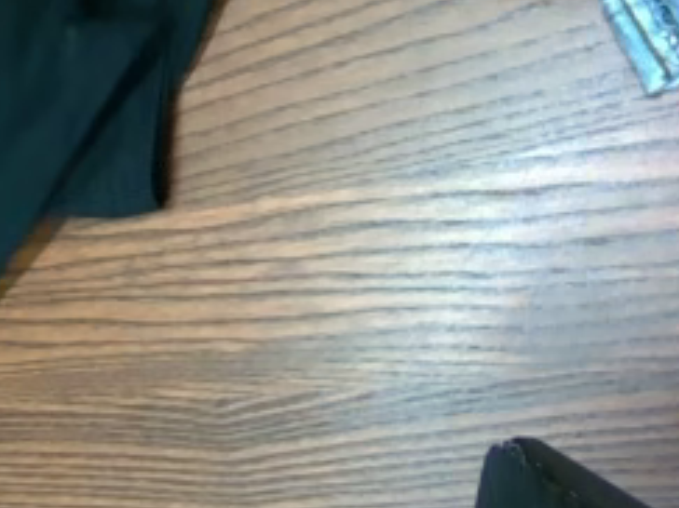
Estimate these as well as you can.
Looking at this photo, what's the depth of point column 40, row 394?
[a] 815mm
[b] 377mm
b
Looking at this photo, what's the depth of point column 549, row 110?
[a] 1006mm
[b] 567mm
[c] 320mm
c
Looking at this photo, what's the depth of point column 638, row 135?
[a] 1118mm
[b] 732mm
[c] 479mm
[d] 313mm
d
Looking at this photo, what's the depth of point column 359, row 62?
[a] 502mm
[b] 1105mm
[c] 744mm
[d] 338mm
d
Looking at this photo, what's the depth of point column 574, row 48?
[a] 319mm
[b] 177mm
a
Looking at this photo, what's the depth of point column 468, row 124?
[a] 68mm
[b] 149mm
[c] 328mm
c
